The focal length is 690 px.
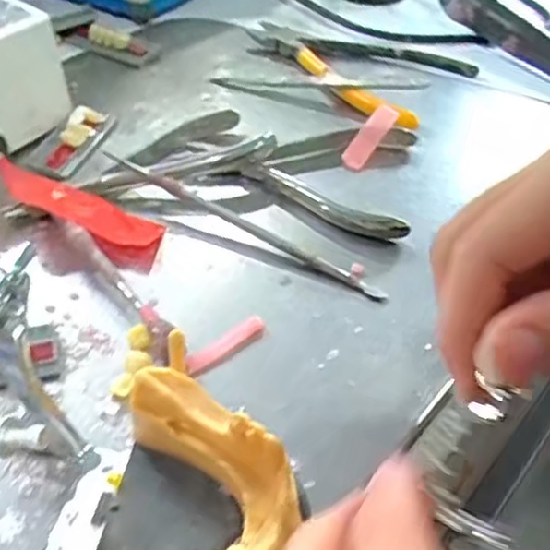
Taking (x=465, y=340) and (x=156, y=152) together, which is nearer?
(x=465, y=340)

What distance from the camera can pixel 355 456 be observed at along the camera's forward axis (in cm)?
23.8

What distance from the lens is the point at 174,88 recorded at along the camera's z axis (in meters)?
0.434

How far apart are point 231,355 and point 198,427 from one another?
2.32 inches

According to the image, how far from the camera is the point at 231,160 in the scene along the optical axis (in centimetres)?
35.9

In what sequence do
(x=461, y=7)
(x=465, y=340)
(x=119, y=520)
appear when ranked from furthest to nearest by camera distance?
(x=461, y=7) > (x=119, y=520) > (x=465, y=340)

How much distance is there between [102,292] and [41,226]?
0.054 meters

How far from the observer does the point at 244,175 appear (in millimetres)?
356

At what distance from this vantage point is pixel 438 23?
1.698 feet

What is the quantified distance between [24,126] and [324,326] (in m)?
0.204

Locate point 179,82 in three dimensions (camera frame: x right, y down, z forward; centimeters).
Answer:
(-5.9, -12.0, 43.9)

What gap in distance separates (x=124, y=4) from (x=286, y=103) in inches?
6.51

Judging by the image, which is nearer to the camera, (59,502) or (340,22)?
(59,502)

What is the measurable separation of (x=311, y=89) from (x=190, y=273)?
17.6 centimetres

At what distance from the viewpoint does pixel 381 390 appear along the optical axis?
0.848 feet

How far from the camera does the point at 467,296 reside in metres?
0.175

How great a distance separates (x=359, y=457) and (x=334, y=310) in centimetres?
6.9

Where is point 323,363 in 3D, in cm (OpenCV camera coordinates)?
(1.9, 3.4, 26.7)

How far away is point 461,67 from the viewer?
0.459 meters

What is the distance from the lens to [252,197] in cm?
34.9

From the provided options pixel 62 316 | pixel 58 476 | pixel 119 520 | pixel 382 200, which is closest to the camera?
pixel 119 520

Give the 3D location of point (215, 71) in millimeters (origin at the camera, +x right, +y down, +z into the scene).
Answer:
(-37, -129, 445)

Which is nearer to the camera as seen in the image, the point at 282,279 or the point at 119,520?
the point at 119,520
